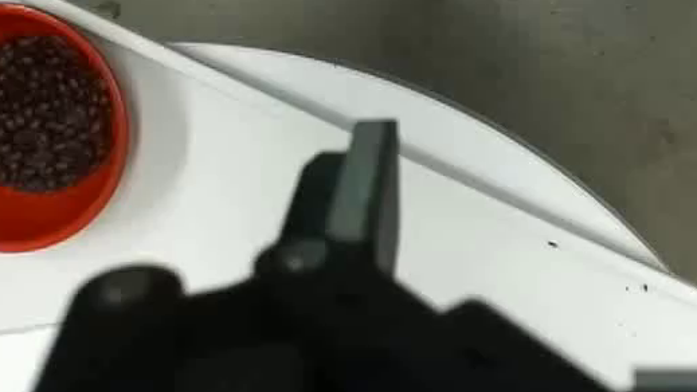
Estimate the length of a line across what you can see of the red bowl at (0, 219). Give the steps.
True span ≈ 16.3 cm
Opposite edges: (2, 3), (2, 251)
Span in the image = 251 − 3 = 248 px
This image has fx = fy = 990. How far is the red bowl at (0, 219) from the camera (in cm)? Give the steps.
Depth = focal length × true span / span in the image = 990 × 16.3 / 248 = 65.1 cm
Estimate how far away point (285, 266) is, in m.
0.11
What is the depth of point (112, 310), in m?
0.10
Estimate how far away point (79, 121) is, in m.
0.67
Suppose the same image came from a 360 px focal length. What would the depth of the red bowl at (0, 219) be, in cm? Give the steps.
Depth = focal length × true span / span in the image = 360 × 16.3 / 248 = 23.7 cm
